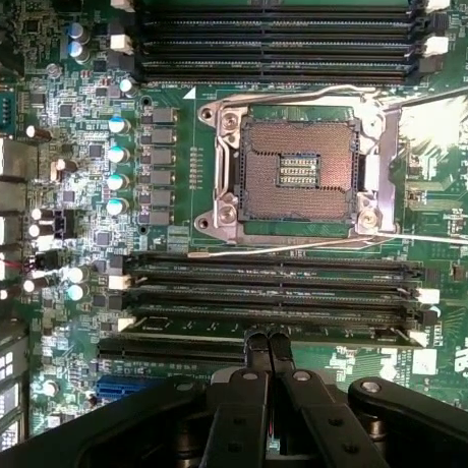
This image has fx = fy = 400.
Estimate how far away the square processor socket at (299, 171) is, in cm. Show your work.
Physical size ≈ 5.7 cm
Edges: (240, 169), (355, 173)
Size in the image = √((355 - 240)² + (173 - 169)²) = 115 px
Depth = focal length · physical size / size in the image = 400 · 5.7 / 115 = 19.8 cm
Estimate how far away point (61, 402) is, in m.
0.22
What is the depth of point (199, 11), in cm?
20.0
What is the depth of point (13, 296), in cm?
21.1
